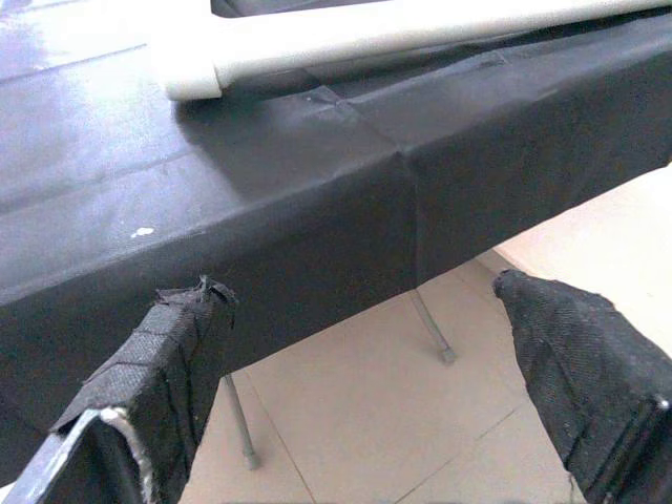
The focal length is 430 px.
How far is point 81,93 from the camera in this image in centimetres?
29.0

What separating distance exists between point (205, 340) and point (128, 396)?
2.3cm

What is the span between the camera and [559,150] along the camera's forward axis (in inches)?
10.87

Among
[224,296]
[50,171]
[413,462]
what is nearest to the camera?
[224,296]

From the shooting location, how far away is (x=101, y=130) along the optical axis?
257 mm

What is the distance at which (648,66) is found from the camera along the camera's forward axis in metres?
0.28

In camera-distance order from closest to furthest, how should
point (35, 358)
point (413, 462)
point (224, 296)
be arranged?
1. point (224, 296)
2. point (35, 358)
3. point (413, 462)

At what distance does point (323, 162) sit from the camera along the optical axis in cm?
22.6

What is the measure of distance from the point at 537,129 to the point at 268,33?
0.17m

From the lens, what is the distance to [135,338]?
73mm

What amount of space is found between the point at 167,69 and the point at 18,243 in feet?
0.41

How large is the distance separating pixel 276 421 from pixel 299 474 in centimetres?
12.4

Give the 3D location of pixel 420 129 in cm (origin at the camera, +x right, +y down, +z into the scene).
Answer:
(4.6, -7.0, 24.1)

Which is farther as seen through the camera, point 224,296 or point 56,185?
point 56,185

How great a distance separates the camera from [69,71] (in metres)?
0.32

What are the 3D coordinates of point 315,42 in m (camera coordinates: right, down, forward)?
(-0.015, -0.132, 0.265)

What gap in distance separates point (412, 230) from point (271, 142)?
0.10 metres

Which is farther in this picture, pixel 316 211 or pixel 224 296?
pixel 316 211

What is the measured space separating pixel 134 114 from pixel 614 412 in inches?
11.26

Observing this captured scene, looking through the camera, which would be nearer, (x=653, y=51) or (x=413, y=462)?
(x=653, y=51)

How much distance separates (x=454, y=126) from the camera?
24.1cm

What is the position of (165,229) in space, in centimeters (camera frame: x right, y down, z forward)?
(-8.1, -1.1, 19.8)

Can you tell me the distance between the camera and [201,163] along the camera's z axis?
0.756 feet
